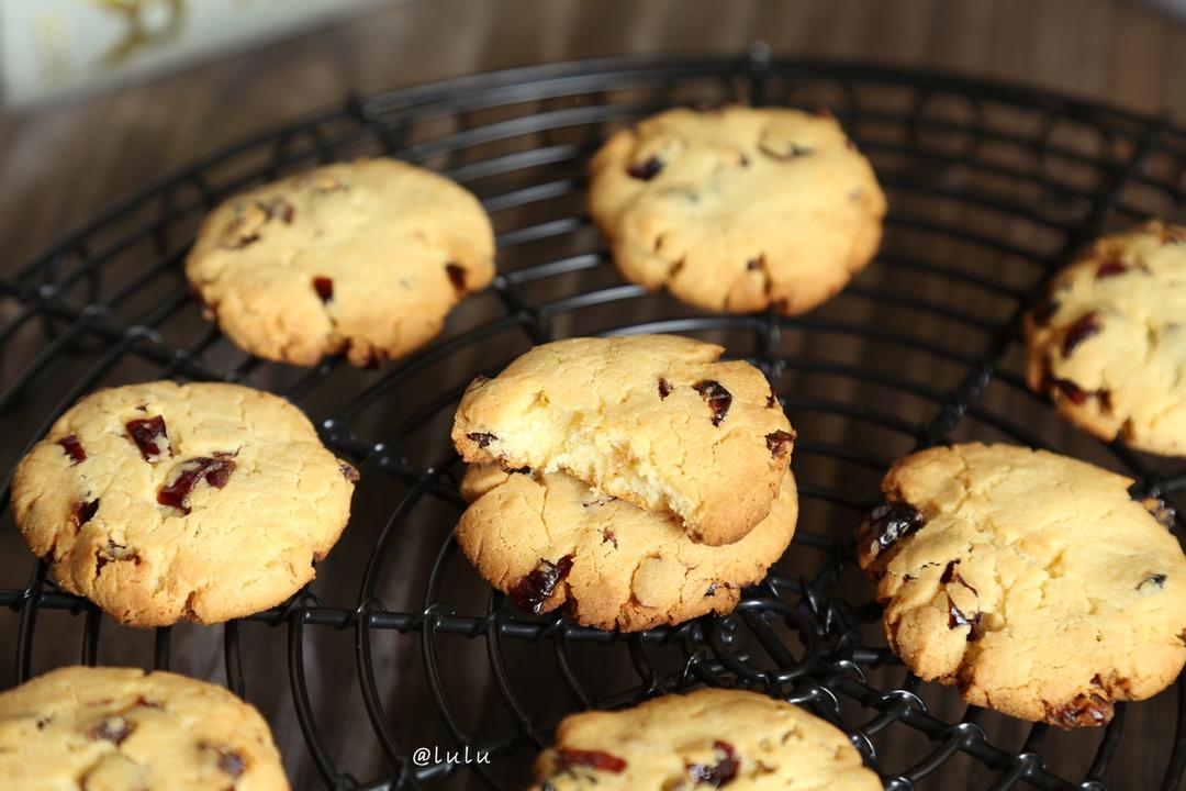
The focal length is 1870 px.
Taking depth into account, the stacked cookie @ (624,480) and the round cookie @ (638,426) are 0.010 m apart.
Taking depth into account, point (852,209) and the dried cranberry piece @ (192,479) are 0.149 m apart.
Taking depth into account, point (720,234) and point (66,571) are 0.144 m apart.
